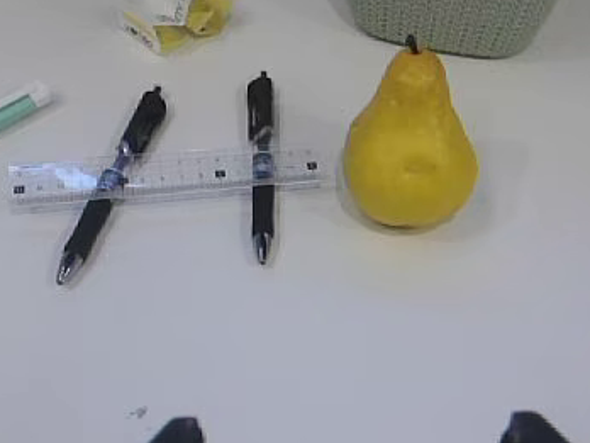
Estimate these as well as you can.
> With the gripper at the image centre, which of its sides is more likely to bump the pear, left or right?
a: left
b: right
b
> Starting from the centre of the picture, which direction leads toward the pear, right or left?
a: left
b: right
b
